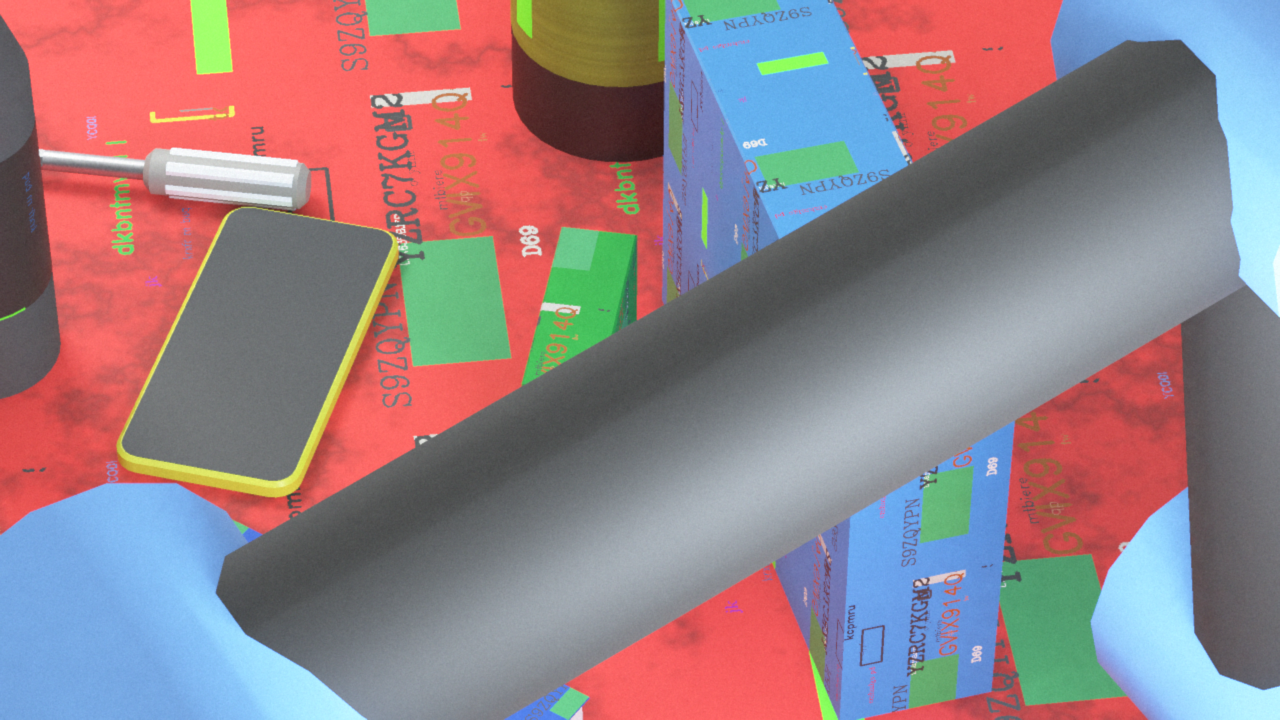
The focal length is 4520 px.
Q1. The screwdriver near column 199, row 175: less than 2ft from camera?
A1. No

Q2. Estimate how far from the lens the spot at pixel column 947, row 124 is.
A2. 6.1ft

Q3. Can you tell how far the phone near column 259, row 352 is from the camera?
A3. 5.7ft

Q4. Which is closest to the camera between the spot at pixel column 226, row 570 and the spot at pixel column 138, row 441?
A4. The spot at pixel column 226, row 570

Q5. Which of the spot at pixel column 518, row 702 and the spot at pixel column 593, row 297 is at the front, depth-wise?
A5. The spot at pixel column 518, row 702

